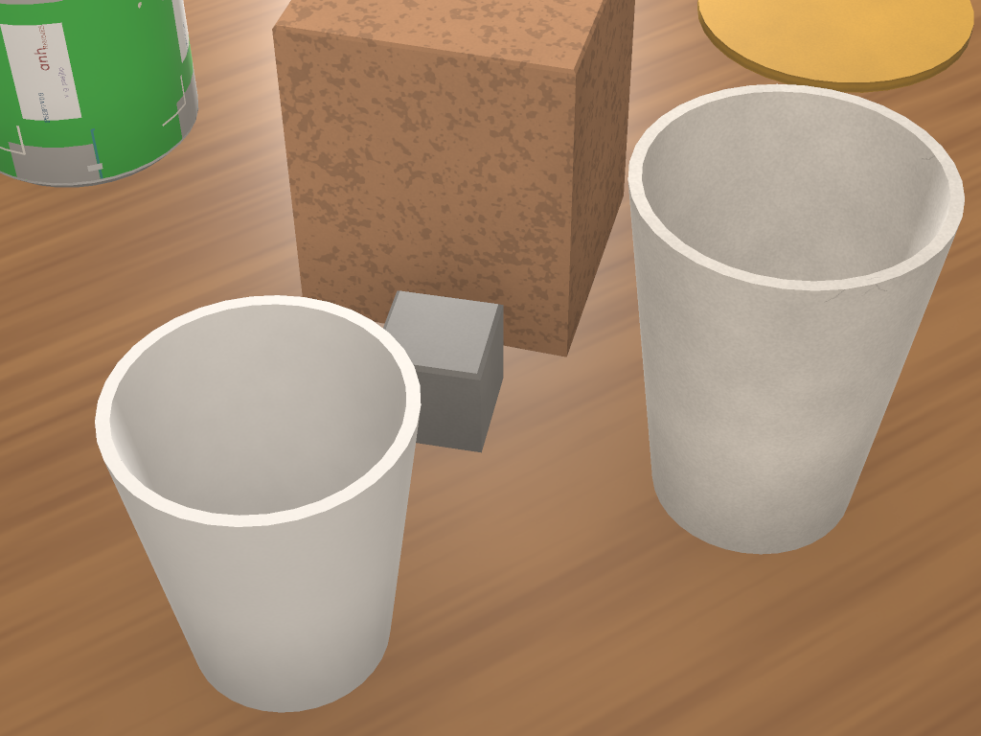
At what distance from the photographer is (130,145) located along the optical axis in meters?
0.523

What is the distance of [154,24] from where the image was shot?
50.7 centimetres

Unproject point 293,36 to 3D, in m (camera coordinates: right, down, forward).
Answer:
(-0.049, -0.082, 0.423)

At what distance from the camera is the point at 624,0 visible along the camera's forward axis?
0.457 m

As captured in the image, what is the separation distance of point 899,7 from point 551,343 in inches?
8.34

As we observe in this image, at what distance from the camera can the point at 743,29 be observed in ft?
1.916

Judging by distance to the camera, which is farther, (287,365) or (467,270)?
(467,270)

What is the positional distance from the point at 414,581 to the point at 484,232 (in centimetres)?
9.5

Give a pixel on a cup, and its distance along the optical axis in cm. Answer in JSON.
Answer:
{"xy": [261, 448], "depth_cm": 39.9}

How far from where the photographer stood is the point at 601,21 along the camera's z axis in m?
0.428

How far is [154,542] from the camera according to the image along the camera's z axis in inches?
13.71

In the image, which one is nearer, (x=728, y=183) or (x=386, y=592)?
(x=386, y=592)

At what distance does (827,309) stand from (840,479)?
6.9 cm

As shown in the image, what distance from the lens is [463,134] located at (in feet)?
1.409

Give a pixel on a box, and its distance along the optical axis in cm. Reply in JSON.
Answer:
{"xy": [456, 151], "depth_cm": 43.4}

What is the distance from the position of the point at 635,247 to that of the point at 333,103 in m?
0.099

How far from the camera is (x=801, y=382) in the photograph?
37.1cm

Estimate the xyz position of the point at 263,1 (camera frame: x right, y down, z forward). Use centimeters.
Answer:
(-8.1, -13.1, 60.7)
